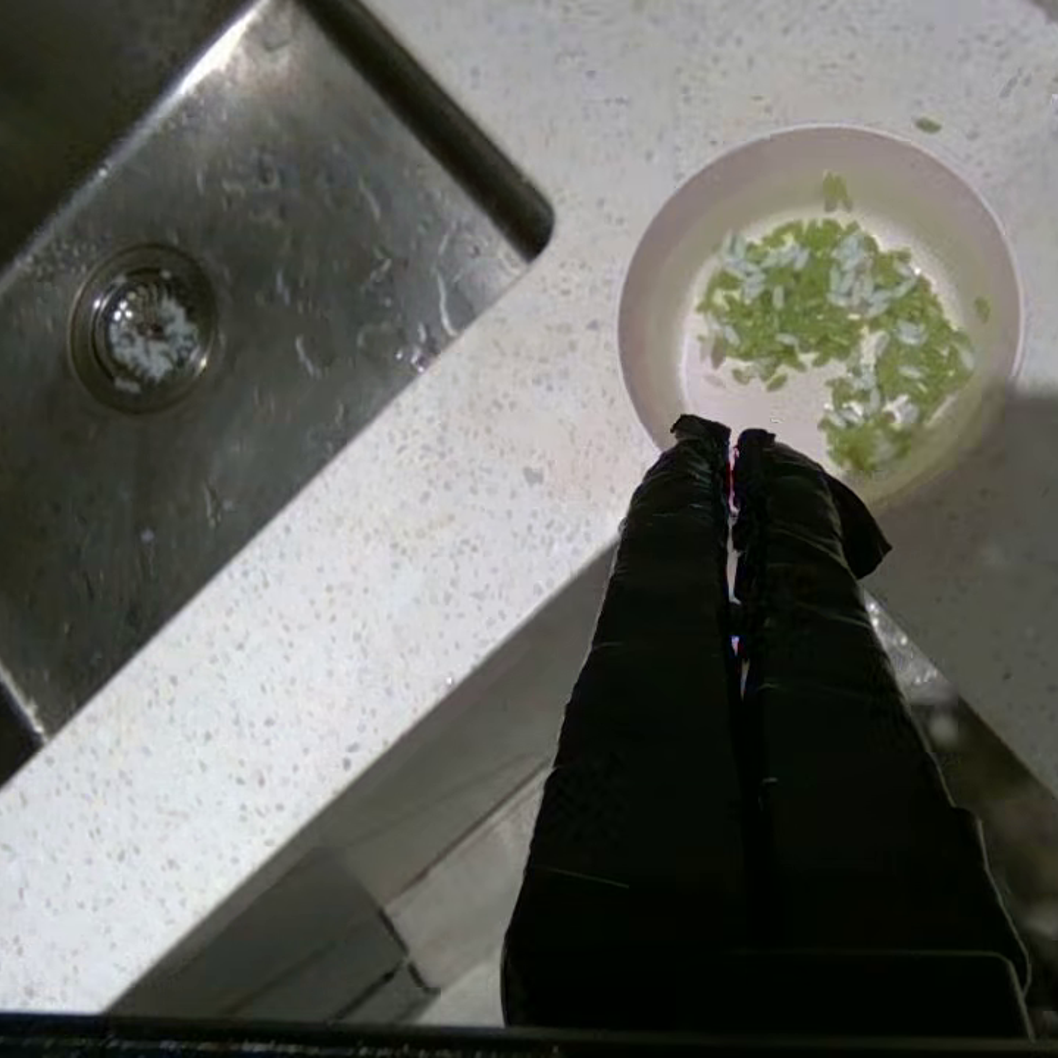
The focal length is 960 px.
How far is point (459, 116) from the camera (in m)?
0.375
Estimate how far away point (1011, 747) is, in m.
0.309
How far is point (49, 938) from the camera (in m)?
0.392
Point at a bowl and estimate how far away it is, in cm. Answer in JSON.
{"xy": [756, 188], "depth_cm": 30.2}
